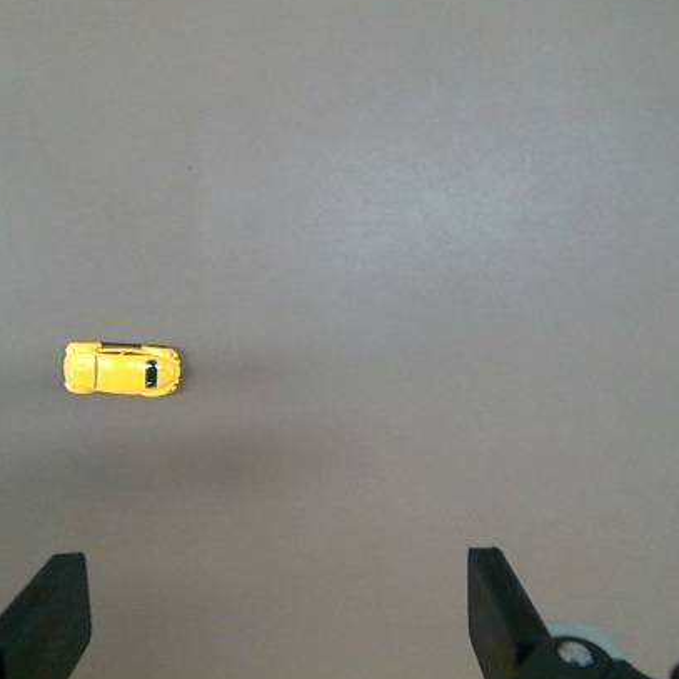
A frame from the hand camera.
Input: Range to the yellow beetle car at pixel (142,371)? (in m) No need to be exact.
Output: It's roughly 0.57 m from the lens.
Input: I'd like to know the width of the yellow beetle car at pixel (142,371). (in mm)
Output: Around 44 mm, I'd say.
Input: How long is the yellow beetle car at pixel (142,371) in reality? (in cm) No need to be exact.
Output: My estimate is 10 cm.
